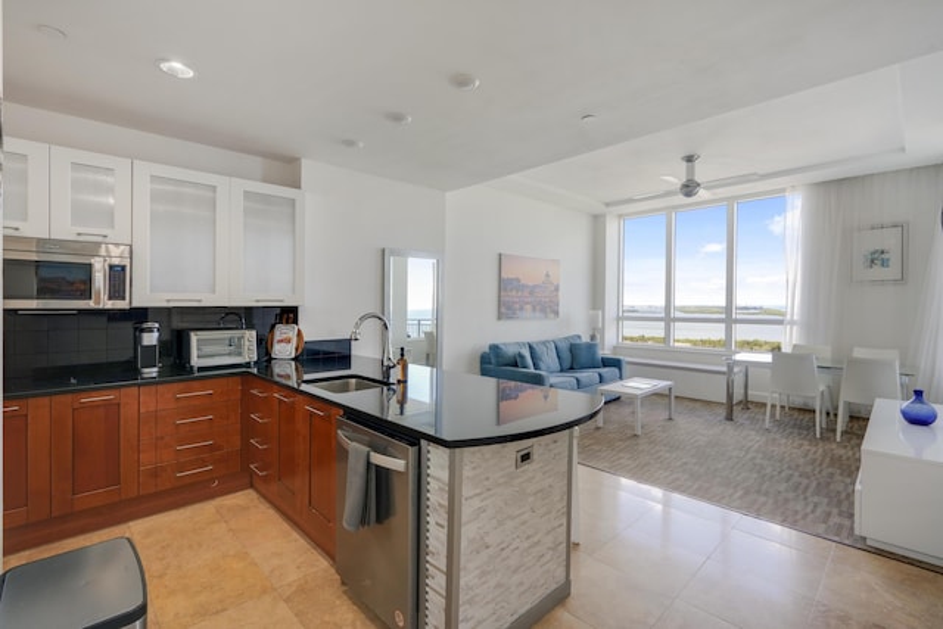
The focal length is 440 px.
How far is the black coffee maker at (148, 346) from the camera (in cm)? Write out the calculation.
Edge pixels: (147, 321), (147, 377)
True size ≈ 38.5 cm
Size in the image = 377 − 321 = 56 px
Depth = focal length × true size ÷ size in the image = 440 × 38.5 ÷ 56 = 302.5 cm
